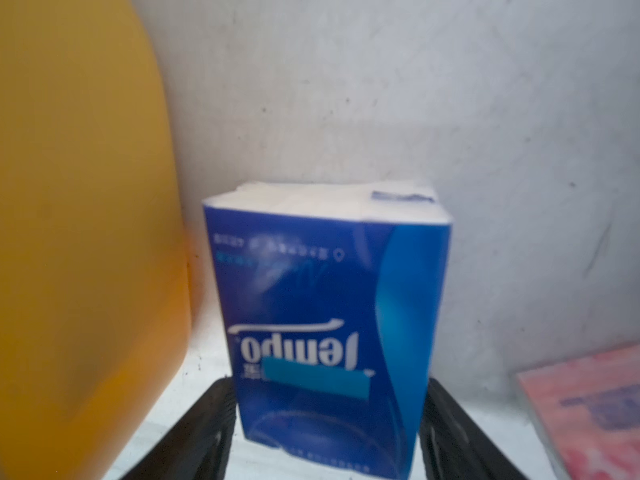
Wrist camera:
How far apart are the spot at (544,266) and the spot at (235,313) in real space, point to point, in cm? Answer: roughly 8.3 centimetres
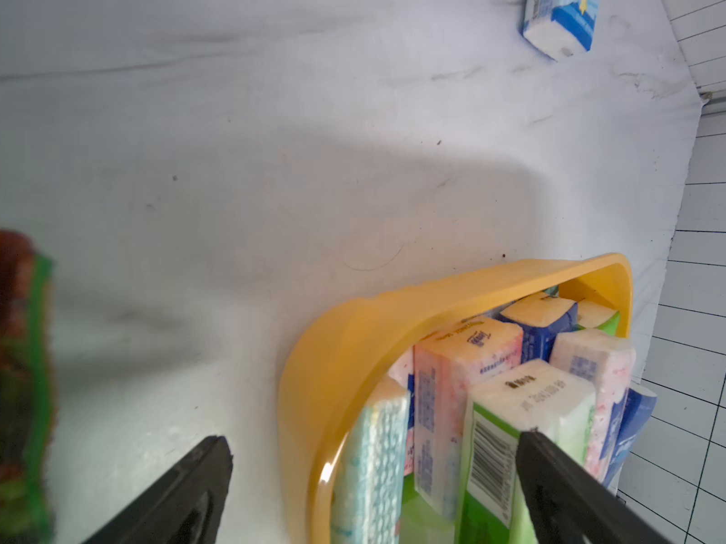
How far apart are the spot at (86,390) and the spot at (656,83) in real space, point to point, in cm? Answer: roughly 55.6 centimetres
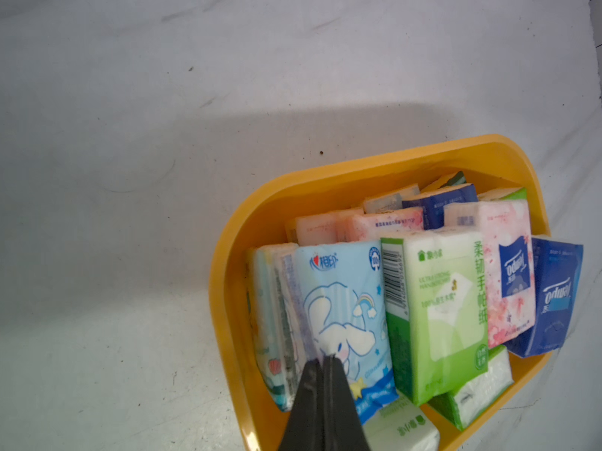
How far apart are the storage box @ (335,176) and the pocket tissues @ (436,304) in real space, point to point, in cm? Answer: roughly 7.3 centimetres
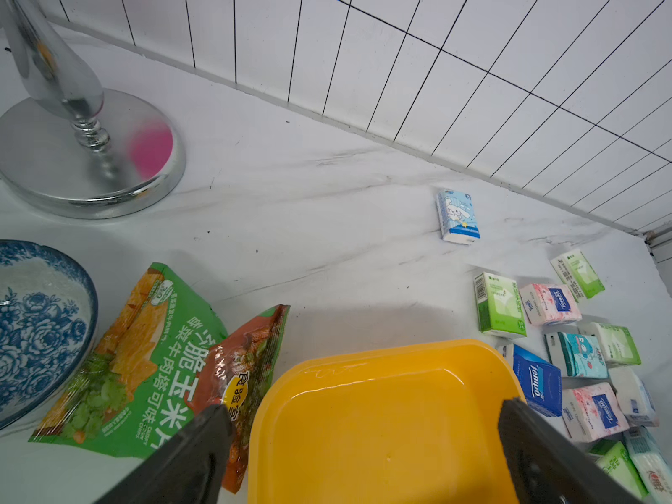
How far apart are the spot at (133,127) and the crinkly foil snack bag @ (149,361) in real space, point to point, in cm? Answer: roughly 24.9 centimetres
